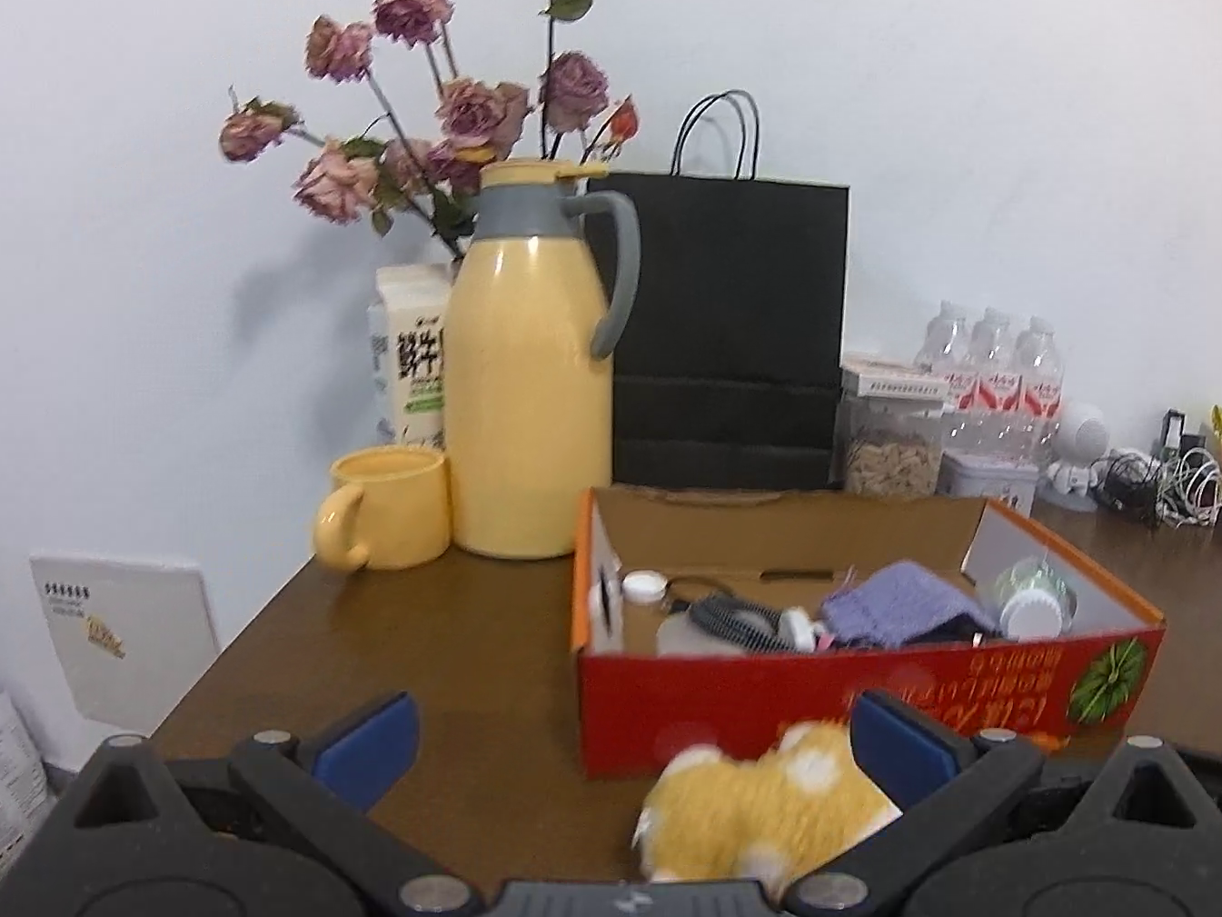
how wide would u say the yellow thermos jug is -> 13.2 centimetres
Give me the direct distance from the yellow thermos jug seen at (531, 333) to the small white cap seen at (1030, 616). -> 39.2 centimetres
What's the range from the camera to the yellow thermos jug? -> 48.2 centimetres
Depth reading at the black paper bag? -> 63.6 centimetres
